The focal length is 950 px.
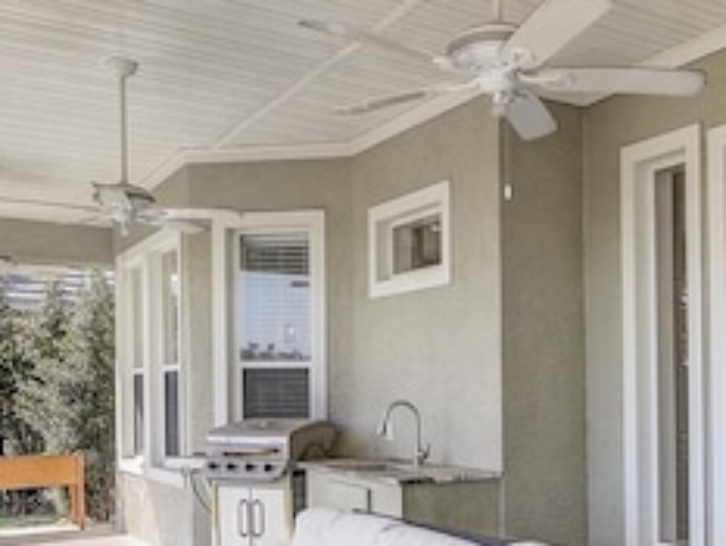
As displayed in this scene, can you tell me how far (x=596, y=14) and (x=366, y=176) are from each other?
4091mm

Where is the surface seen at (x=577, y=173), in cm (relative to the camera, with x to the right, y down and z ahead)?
(126, -57, 549)

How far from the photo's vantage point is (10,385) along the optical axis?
38.6ft

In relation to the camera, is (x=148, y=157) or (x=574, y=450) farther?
(x=148, y=157)

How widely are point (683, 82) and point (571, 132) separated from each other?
8.05 feet

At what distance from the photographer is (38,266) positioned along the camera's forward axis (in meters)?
9.99

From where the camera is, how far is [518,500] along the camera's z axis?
5.14m

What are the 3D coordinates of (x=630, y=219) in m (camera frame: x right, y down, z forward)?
(1.46, -0.29, 5.07)

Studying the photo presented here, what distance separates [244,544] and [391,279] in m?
1.94

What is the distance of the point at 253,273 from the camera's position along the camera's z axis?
23.5 ft

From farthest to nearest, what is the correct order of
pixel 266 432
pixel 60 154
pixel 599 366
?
pixel 60 154 → pixel 266 432 → pixel 599 366

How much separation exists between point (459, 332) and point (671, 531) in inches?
66.2

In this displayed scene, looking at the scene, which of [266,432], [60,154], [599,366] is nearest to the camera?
[599,366]

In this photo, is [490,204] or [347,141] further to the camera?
[347,141]

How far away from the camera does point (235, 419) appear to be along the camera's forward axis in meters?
7.03

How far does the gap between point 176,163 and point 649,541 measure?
175 inches

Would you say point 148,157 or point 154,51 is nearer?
point 154,51

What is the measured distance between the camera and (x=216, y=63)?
17.7 feet

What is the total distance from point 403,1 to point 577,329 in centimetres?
205

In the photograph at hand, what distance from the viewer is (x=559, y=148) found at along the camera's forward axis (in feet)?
17.9

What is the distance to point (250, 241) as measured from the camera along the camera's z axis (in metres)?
7.21

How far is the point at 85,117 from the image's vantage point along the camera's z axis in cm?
657

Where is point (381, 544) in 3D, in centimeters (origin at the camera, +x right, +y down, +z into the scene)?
(7, 91, 314)
